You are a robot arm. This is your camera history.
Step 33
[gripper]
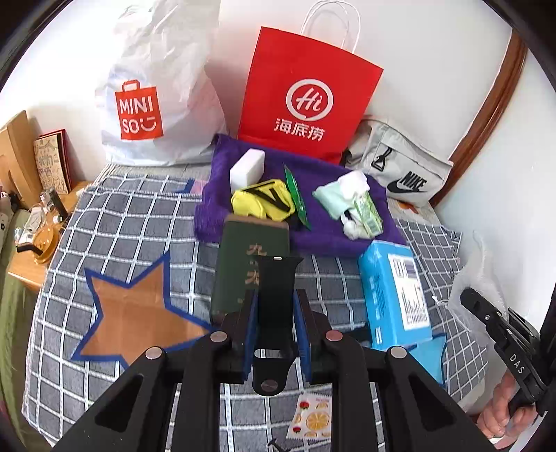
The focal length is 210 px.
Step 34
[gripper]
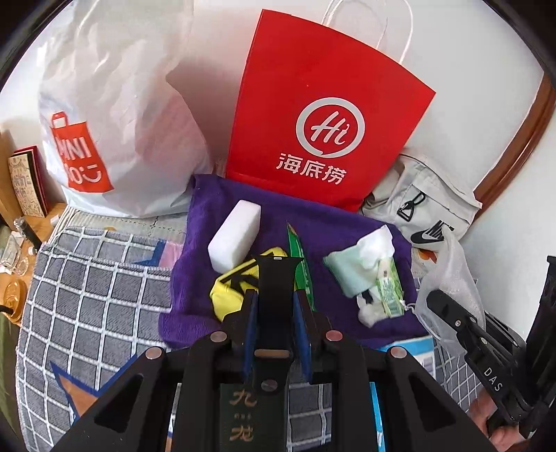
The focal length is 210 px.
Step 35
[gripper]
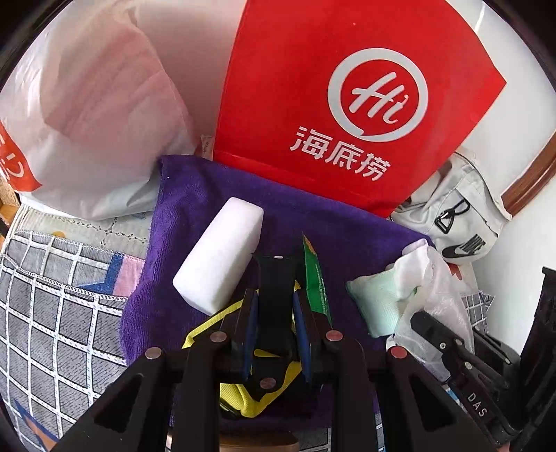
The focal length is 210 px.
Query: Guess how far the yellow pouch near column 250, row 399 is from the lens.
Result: 0.105m
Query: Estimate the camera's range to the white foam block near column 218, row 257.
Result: 0.132m
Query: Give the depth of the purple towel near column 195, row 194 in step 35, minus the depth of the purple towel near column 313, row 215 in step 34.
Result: -0.161m
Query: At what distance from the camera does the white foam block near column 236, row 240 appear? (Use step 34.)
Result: 0.225m
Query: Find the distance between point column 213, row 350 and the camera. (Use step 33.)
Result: 0.071m
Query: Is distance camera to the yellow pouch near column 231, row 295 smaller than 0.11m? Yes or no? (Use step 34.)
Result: no
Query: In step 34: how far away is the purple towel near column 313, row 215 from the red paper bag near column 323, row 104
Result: 0.170m
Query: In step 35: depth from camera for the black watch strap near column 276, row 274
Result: 0.130m
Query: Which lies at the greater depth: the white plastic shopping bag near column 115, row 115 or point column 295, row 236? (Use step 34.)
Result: point column 295, row 236
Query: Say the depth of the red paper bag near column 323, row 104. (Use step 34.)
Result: 0.200m
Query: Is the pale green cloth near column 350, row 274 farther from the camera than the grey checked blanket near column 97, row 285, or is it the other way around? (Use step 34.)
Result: the pale green cloth
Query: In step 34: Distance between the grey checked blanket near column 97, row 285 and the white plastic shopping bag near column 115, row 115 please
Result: 0.197m
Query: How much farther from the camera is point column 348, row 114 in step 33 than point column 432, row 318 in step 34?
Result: 0.194m
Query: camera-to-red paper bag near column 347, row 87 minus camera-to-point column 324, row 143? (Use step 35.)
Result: -0.048m
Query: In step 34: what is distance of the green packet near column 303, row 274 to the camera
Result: 0.246m
